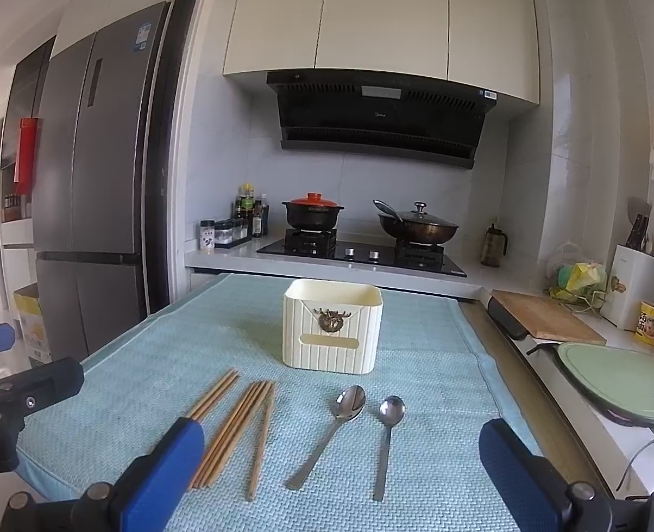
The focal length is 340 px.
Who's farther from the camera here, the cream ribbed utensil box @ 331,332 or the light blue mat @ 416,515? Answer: the cream ribbed utensil box
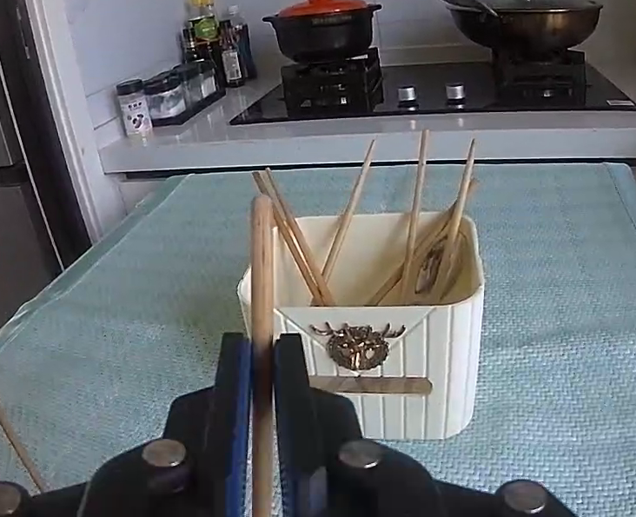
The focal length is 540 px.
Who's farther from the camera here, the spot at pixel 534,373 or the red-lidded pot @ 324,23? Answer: the red-lidded pot @ 324,23
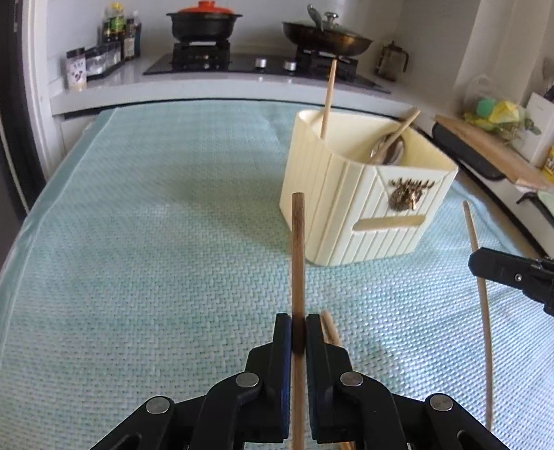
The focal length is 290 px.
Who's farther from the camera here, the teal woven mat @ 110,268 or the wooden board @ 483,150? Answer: the wooden board
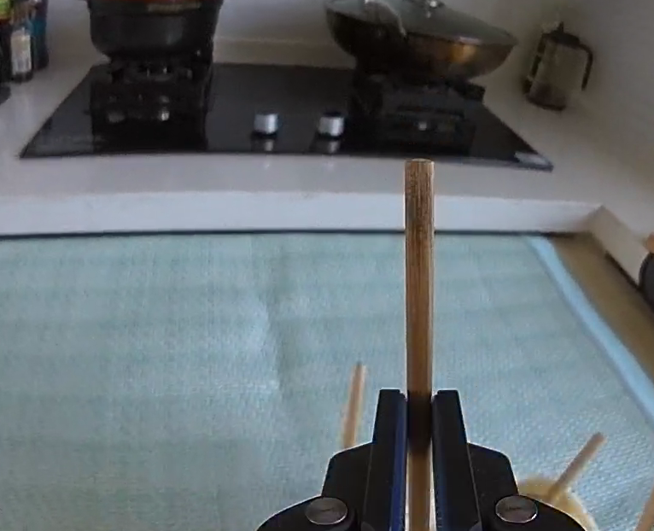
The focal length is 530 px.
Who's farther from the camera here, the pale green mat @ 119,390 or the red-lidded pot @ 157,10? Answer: the red-lidded pot
